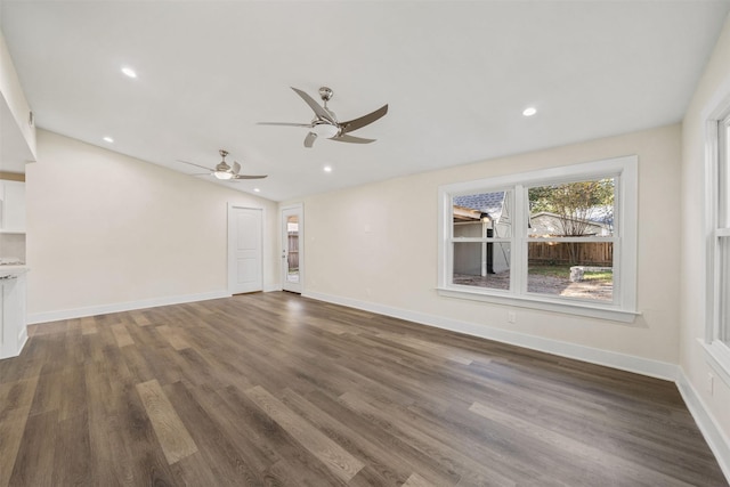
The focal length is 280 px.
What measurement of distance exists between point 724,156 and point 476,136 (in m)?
1.77

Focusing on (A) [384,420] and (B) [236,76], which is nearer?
(A) [384,420]

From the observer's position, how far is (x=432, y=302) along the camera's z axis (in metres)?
4.15

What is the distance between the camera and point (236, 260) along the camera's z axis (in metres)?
6.56

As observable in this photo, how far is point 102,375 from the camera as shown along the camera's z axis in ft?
8.55

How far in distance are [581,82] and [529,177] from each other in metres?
1.30

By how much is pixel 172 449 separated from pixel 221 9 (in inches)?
111

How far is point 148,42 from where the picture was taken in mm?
2264

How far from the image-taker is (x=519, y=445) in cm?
171

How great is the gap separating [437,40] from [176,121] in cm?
342

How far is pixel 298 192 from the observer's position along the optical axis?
20.3 ft

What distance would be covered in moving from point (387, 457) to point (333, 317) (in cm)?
309

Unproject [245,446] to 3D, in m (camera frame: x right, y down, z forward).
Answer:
(-0.73, 1.24, 1.71)

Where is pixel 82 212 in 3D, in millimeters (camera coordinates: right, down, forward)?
(-4747, -518, 4684)

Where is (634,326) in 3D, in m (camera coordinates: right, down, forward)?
(2.57, 0.79, 2.66)

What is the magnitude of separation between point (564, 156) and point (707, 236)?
4.96ft

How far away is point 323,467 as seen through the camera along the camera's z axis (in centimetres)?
155

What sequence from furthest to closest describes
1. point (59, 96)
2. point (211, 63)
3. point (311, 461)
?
point (59, 96), point (211, 63), point (311, 461)

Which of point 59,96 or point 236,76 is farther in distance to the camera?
point 59,96

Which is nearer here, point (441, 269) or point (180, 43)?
point (180, 43)

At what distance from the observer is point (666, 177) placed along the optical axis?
250 centimetres

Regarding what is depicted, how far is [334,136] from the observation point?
107 inches

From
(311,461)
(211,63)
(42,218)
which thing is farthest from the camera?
(42,218)
